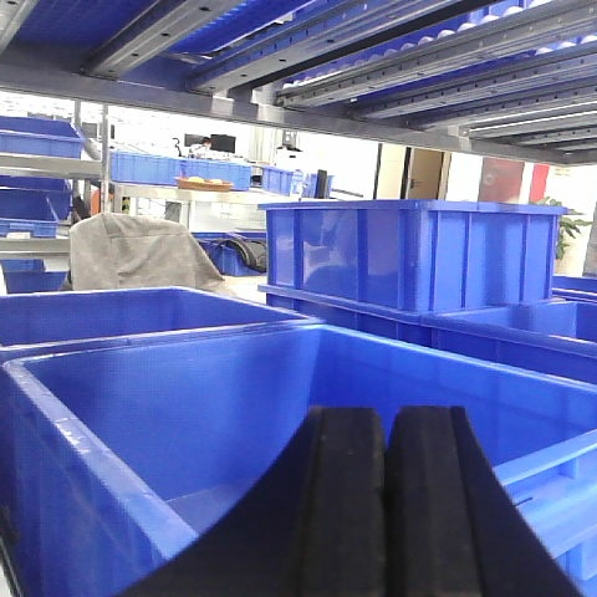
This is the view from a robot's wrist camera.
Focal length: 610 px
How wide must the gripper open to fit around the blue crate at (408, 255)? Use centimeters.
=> roughly 14.7 cm
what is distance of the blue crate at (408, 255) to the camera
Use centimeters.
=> roughly 82.6 cm
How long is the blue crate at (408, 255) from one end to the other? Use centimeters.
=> roughly 49.1 cm
